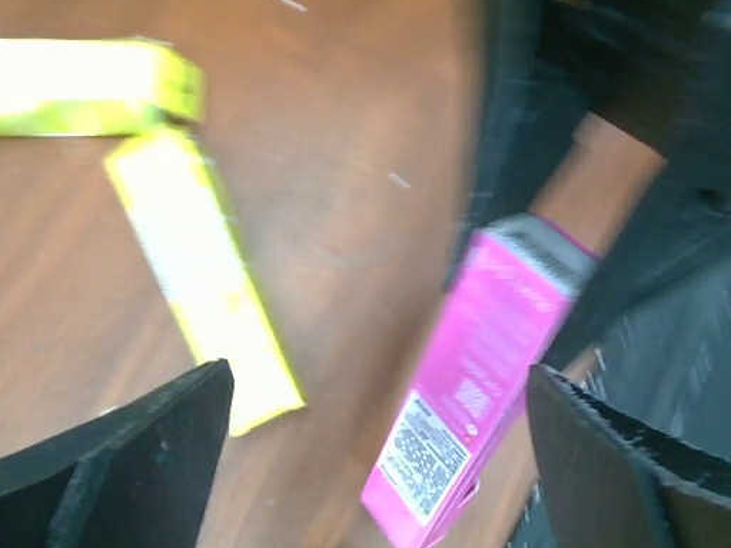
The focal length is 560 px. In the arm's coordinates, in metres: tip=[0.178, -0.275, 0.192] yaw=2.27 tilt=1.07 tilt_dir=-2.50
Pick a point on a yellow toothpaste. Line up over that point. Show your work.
Yellow toothpaste: at (168, 186)
Where the gripper would land: (352, 396)
Offset right in the image ~ -0.101 m
Offset up in the image ~ 0.106 m
Image right, in the arm's axes = (cos(yaw), sin(yaw)) = (cos(2.27), sin(2.27)) = (-0.644, 0.765)
Image up, in the arm's axes = (-sin(yaw), cos(yaw)) = (-0.765, -0.644)
Move = offset right * image right + offset up * image up = -0.101 * (-0.644, 0.765) + 0.106 * (-0.765, -0.644) = (-0.016, -0.146) m
New position = tip + move = (0.178, -0.275) + (-0.016, -0.146) = (0.162, -0.421) m
Length of the move = sqrt((-0.016)**2 + (-0.146)**2) = 0.147 m
Lined up before the move (within 0.02 m)? 0.147 >= 0.02, so no
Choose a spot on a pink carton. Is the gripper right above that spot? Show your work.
Pink carton: at (524, 272)
Where the gripper would land: (352, 396)
Offset right in the image ~ 0.044 m
Offset up in the image ~ 0.032 m
Image right, in the arm's axes = (cos(yaw), sin(yaw)) = (cos(2.27), sin(2.27)) = (-0.644, 0.765)
Image up, in the arm's axes = (-sin(yaw), cos(yaw)) = (-0.765, -0.644)
Move = offset right * image right + offset up * image up = 0.044 * (-0.644, 0.765) + 0.032 * (-0.765, -0.644) = (-0.053, 0.013) m
New position = tip + move = (0.178, -0.275) + (-0.053, 0.013) = (0.125, -0.262) m
Length of the move = sqrt((-0.053)**2 + 0.013**2) = 0.055 m
Lined up (within 0.02 m)? 0.055 >= 0.02, so no
